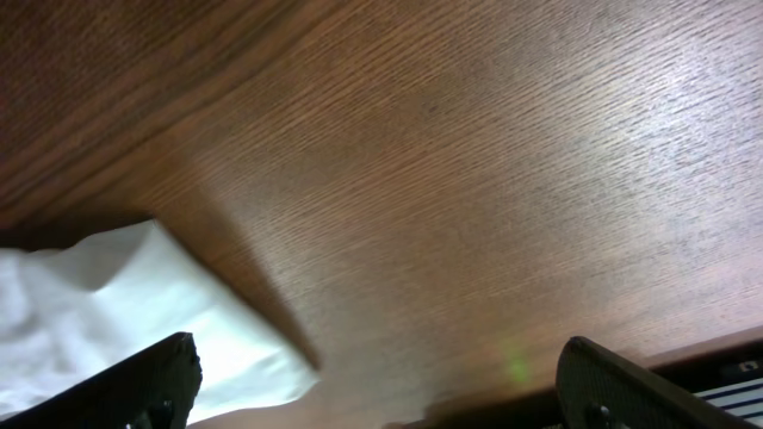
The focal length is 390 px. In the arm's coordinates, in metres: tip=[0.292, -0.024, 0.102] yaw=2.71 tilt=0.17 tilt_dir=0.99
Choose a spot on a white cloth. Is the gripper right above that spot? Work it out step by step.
White cloth: at (99, 297)
Where the gripper would land: (385, 153)
Offset right in the image ≈ -0.187 m
Offset up in the image ≈ -0.106 m
Image right, in the arm's axes = (cos(yaw), sin(yaw)) = (cos(2.71), sin(2.71)) = (-0.908, 0.418)
Image up, in the arm's axes = (-sin(yaw), cos(yaw)) = (-0.418, -0.908)
Move = offset right * image right + offset up * image up = -0.187 * (-0.908, 0.418) + (-0.106) * (-0.418, -0.908) = (0.214, 0.018) m
Target = tip + move = (0.292, -0.024) + (0.214, 0.018) = (0.506, -0.006) m
Length of the move = sqrt(0.214^2 + 0.018^2) = 0.215 m
Lined up (within 0.02 m)? 0.215 >= 0.02, so no
